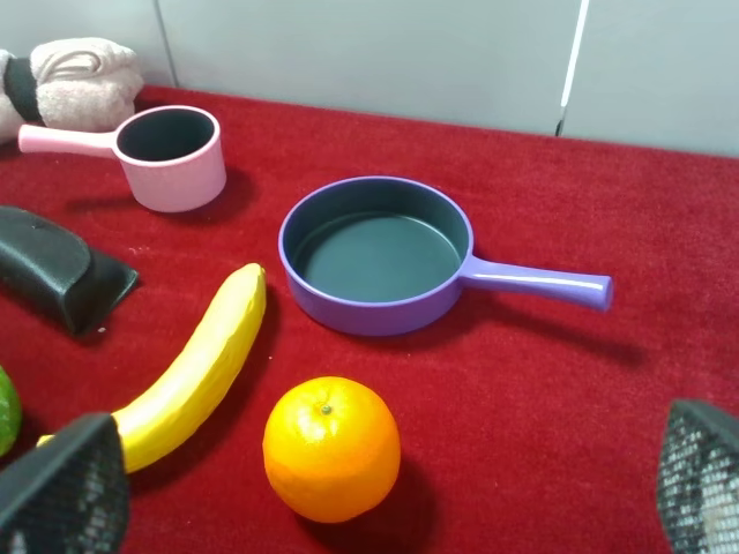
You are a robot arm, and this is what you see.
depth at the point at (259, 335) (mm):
503
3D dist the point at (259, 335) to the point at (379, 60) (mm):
329
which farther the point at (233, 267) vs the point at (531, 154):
point at (531, 154)
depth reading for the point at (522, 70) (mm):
661
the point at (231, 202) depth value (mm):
612
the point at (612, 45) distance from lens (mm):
625
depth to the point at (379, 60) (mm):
688
